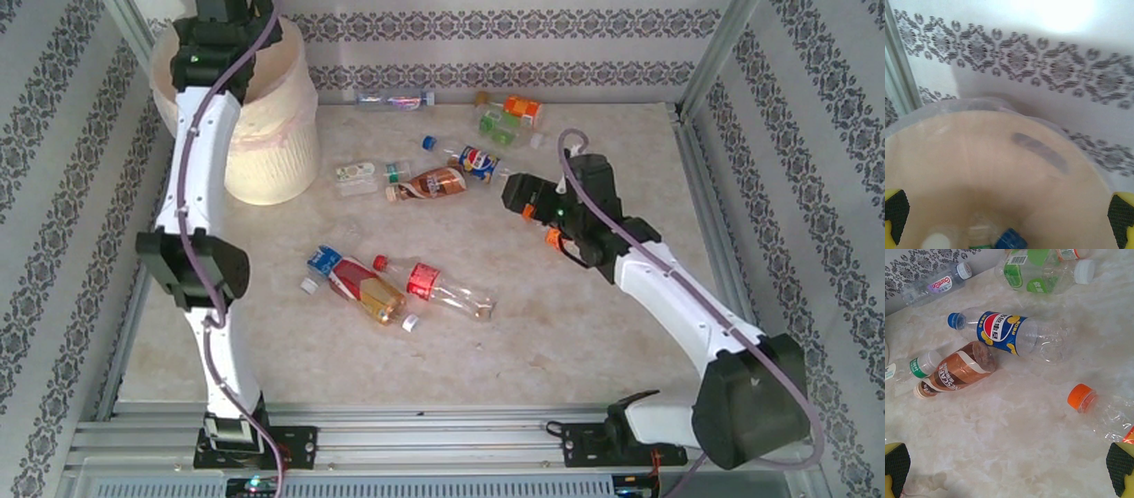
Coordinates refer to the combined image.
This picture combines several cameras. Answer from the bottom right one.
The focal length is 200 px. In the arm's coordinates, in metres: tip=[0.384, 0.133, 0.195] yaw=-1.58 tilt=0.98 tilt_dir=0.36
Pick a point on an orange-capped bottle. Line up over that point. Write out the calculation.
Orange-capped bottle: pixel (1101, 407)
Spot straight below the gripper: (1079, 462)
Offset right in the picture ~ 0.034 m
Offset up in the picture ~ 0.061 m
Picture right, in the arm's axes = (cos(yaw), sin(yaw)) = (cos(-1.58), sin(-1.58)) = (-0.009, -1.000)
Picture up, in the arm's axes = (-sin(yaw), cos(yaw)) = (1.000, -0.009)
Move = offset right * picture right + offset up * picture up = 0.034 * (-0.009, -1.000) + 0.061 * (1.000, -0.009) = (0.061, -0.035) m
Goal = tip + move = (0.384, 0.133) + (0.061, -0.035) = (0.445, 0.098) m
Distance to move = sqrt(0.061**2 + (-0.035)**2) = 0.070 m
Already lined up (within 0.02 m)? 0.070 >= 0.02, so no
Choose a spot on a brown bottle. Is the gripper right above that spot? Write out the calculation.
Brown bottle: pixel (958, 371)
Spot straight below the gripper: (1079, 462)
Offset right in the picture ~ -0.146 m
Offset up in the picture ~ 0.128 m
Picture right, in the arm's axes = (cos(yaw), sin(yaw)) = (cos(-1.58), sin(-1.58)) = (-0.009, -1.000)
Picture up, in the arm's axes = (-sin(yaw), cos(yaw)) = (1.000, -0.009)
Move = offset right * picture right + offset up * picture up = -0.146 * (-0.009, -1.000) + 0.128 * (1.000, -0.009) = (0.129, 0.145) m
Goal = tip + move = (0.384, 0.133) + (0.129, 0.145) = (0.513, 0.278) m
Distance to move = sqrt(0.129**2 + 0.145**2) = 0.194 m
Lined up (within 0.02 m)? 0.194 >= 0.02, so no
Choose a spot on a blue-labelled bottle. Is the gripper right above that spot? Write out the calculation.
Blue-labelled bottle: pixel (1007, 332)
Spot straight below the gripper: (1079, 462)
Offset right in the picture ~ -0.062 m
Offset up in the picture ~ 0.167 m
Picture right, in the arm's axes = (cos(yaw), sin(yaw)) = (cos(-1.58), sin(-1.58)) = (-0.009, -1.000)
Picture up, in the arm's axes = (-sin(yaw), cos(yaw)) = (1.000, -0.009)
Move = offset right * picture right + offset up * picture up = -0.062 * (-0.009, -1.000) + 0.167 * (1.000, -0.009) = (0.168, 0.060) m
Goal = tip + move = (0.384, 0.133) + (0.168, 0.060) = (0.552, 0.193) m
Distance to move = sqrt(0.168**2 + 0.060**2) = 0.178 m
Lined up (within 0.02 m)? 0.178 >= 0.02, so no
